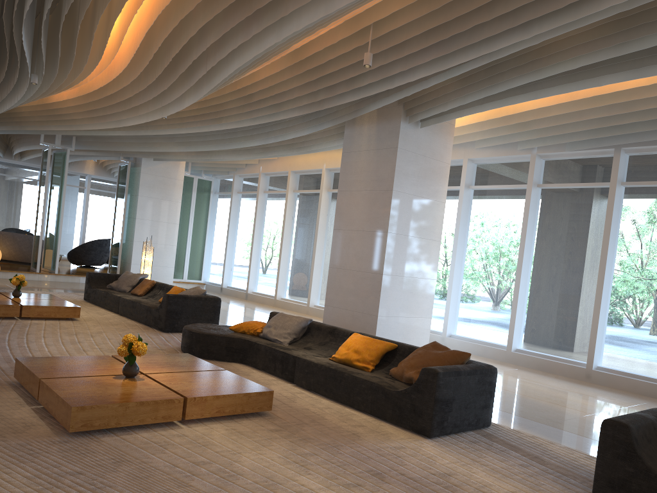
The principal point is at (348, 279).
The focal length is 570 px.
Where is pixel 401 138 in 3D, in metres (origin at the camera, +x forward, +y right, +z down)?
(8.38, 0.78, -2.07)

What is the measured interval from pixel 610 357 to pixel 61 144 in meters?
14.2

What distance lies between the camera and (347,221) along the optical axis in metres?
9.07

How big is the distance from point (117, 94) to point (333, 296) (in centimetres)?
544

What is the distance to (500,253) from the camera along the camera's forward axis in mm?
10036

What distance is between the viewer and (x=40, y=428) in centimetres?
387

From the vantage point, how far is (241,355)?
22.3 feet

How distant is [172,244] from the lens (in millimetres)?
16258

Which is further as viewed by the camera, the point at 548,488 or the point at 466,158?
the point at 466,158

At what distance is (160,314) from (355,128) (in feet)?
13.8

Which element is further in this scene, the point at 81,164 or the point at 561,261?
the point at 81,164

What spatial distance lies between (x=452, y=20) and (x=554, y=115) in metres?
3.65

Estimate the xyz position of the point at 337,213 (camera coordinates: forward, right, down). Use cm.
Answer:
(926, -17, -107)

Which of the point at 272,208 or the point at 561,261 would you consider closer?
the point at 561,261

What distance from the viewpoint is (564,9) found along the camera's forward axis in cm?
463

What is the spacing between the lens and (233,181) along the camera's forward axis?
16582 millimetres

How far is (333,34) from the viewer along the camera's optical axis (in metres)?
6.72

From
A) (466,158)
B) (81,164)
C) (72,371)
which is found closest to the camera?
(72,371)

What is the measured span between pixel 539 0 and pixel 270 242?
11.3 metres

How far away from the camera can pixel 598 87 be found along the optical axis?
7.44m

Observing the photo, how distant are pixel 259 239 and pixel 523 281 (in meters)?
8.26

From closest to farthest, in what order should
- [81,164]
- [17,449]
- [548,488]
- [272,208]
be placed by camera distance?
[17,449] < [548,488] < [272,208] < [81,164]

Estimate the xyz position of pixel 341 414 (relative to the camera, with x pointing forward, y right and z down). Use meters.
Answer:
(5.10, -0.06, 1.21)
